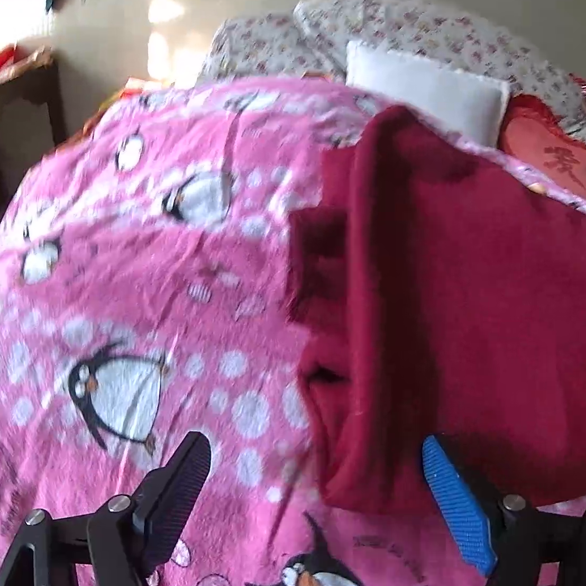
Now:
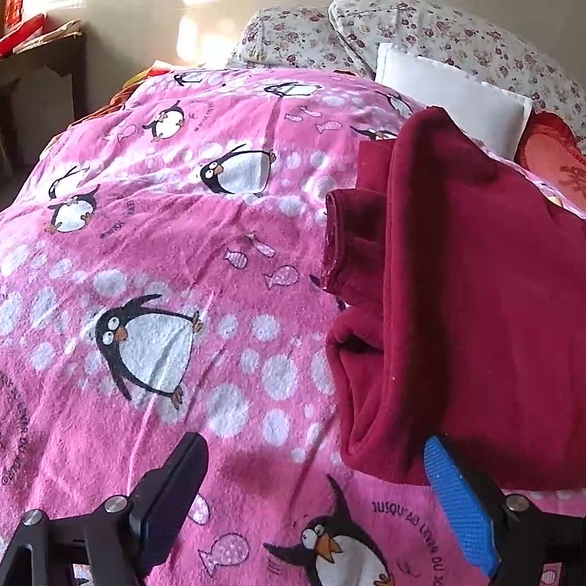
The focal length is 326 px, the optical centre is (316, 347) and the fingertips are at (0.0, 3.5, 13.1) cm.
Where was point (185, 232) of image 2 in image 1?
[147, 270]
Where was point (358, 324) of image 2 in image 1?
[325, 354]
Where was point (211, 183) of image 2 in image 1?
[173, 213]
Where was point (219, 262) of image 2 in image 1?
[182, 298]
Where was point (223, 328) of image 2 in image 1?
[191, 369]
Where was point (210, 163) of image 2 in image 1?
[170, 192]
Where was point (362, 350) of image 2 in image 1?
[333, 379]
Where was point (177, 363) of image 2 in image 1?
[147, 409]
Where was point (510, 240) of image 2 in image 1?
[488, 239]
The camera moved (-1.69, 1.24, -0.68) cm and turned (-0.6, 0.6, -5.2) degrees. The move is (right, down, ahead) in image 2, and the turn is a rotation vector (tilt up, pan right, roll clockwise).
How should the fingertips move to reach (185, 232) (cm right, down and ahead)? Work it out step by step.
In image 1: (147, 270)
Lens distortion: too large to triangulate
Depth ≈ 16.4 cm
Right of the camera ≈ -7.4 cm
Down from the camera ≈ -6.5 cm
From the fingertips = (right, down, depth) − fingertips = (-7.4, -6.5, 16.4) − (0.0, 3.5, 13.1) = (-7.4, -10.0, 3.3) cm
Would the fingertips close on that exact spot? no
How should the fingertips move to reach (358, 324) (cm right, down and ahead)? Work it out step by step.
In image 1: (325, 354)
Lens distortion: small
With the camera's turn undone = (325, 354) rotated by (0.6, -0.6, 5.2) degrees = (321, 351)
Disparity in x = 321 − 358 = -37 px
Pixels from centre = 321 − 316 = 5 px
Depth = (focal length × move right − pixels from centre × move ahead) ÷ disparity = (326 × (-1.69) − 5 × (-0.68)) ÷ (-37) = (-550.94 − (-3.4)) ÷ (-37) = -547.54 ÷ (-37) = 14.8 cm
Right of the camera = (x − centre x) × depth ÷ focal length = (358 − 316) × 14.8 ÷ 326 = 1.9 cm
Down from the camera = (y − centre y) × depth ÷ focal length = (324 − 347) × 14.8 ÷ 326 = -1.0 cm
From the fingertips = (right, down, depth) − fingertips = (1.9, -1.0, 14.8) − (0.0, 3.5, 13.1) = (1.9, -4.5, 1.7) cm
Would the fingertips close on that exact spot? no
